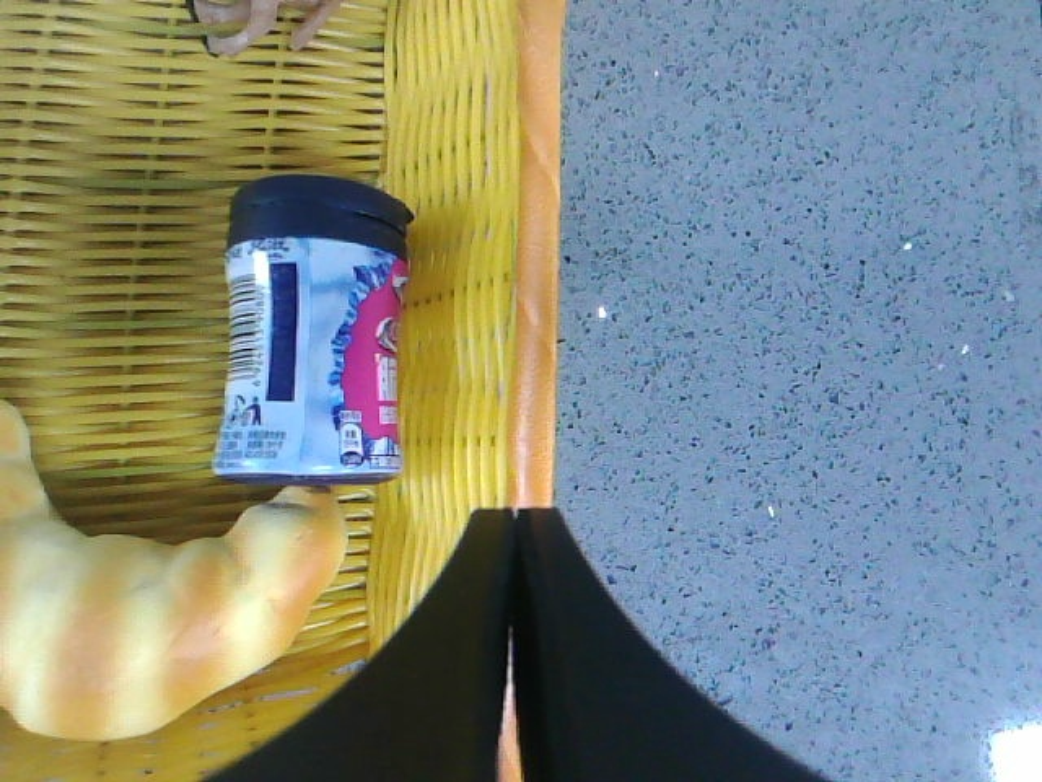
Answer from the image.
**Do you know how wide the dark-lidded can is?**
about 4.3 cm

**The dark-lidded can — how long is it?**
about 7.9 cm

